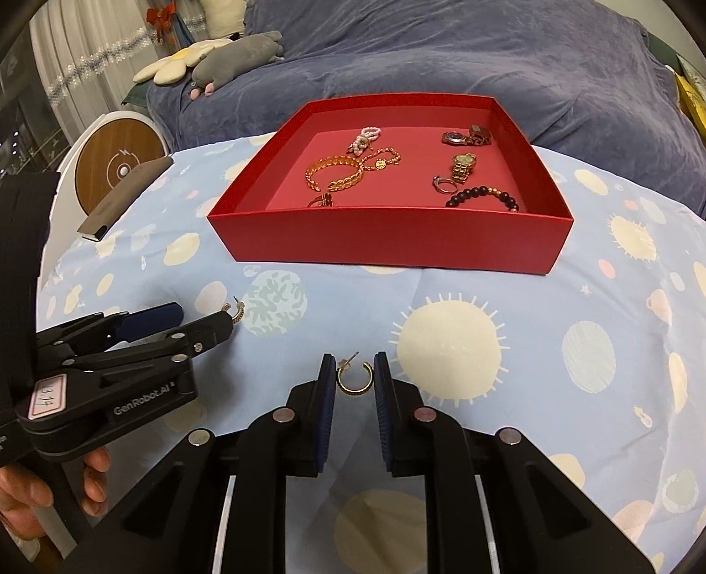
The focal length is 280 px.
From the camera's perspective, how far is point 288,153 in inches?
11.02

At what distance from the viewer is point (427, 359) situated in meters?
0.147

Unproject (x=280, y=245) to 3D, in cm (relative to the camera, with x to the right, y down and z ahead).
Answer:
(-5.0, -2.8, 18.9)

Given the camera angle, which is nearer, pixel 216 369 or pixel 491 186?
pixel 216 369

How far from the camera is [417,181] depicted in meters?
0.241

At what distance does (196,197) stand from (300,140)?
0.484 feet

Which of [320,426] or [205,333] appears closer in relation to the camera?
[320,426]

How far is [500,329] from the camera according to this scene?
14.9 cm

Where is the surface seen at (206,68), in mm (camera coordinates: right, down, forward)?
(-587, -880, 756)

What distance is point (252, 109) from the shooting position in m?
0.757

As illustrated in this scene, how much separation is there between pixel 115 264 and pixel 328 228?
0.299 metres

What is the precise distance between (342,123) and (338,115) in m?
0.013

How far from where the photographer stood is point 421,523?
95 mm

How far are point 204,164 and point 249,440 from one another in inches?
16.75

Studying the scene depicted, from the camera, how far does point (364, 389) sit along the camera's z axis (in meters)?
0.142

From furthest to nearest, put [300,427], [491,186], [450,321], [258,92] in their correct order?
1. [258,92]
2. [491,186]
3. [450,321]
4. [300,427]

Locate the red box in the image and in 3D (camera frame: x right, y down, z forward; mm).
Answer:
(390,241), at (23, -28, 167)

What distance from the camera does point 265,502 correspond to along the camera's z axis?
4.6 centimetres
